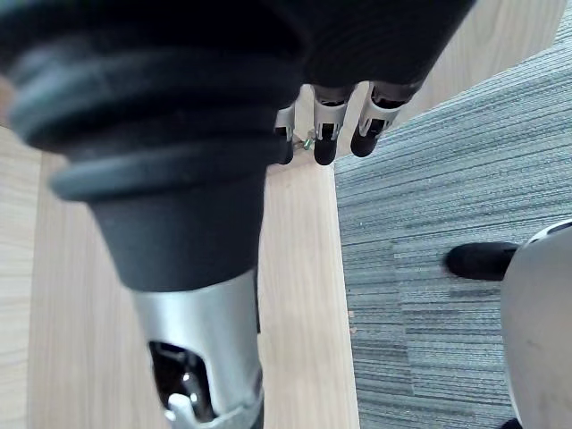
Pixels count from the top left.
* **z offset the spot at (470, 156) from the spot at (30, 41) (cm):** 49.8
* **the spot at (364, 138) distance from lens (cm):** 16.2
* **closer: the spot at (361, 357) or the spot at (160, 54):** spot at (160, 54)
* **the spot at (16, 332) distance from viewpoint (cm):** 37.9
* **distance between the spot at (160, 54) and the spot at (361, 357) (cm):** 66.9
